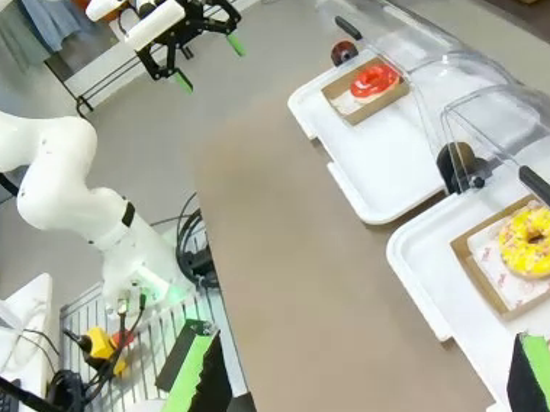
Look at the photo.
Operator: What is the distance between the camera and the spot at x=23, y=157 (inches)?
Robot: 35.4
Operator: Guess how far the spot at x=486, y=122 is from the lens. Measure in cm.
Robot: 52.1
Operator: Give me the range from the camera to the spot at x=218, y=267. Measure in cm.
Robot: 85.9
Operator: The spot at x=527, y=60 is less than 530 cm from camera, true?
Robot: Yes.
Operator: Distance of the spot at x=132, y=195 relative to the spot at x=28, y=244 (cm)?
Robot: 97.6
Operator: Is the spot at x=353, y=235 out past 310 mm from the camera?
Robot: Yes.
